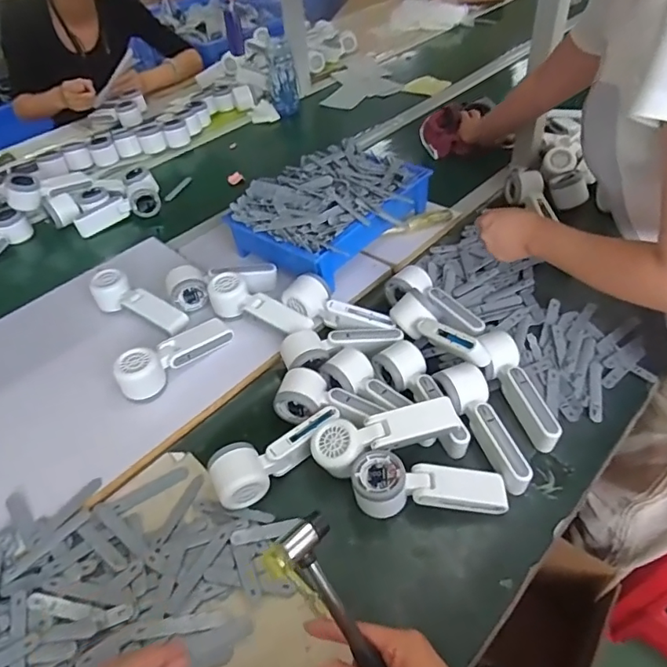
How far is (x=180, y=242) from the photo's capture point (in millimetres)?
907

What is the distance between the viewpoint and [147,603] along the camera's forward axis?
514 millimetres

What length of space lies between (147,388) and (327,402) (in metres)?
0.23

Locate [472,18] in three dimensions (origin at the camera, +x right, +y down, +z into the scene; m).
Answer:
(0.458, -1.035, 1.693)

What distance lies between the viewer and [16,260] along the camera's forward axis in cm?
97.4

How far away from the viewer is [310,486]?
590 mm

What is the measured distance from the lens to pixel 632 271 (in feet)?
1.75

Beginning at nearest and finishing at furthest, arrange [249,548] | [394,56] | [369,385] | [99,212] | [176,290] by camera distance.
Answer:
[249,548] → [369,385] → [176,290] → [99,212] → [394,56]

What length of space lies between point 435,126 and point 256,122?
0.44 metres

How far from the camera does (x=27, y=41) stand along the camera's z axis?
4.164 feet

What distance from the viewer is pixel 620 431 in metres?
0.62

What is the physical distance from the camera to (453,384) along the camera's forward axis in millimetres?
619

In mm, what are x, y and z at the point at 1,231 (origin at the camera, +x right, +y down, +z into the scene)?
(-608, -188, 945)

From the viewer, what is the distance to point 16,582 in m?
0.52

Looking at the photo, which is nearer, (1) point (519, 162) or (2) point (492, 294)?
(2) point (492, 294)

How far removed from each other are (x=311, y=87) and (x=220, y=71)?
25.8 centimetres

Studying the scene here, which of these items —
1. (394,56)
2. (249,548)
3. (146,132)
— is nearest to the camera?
(249,548)

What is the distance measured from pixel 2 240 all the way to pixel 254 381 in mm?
603

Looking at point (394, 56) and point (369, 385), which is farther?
point (394, 56)

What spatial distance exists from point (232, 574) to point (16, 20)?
1.39 metres

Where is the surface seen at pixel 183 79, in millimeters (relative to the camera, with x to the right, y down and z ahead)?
(-420, -710, 1441)

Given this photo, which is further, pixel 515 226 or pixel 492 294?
pixel 492 294

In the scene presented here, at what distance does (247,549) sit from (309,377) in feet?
0.70
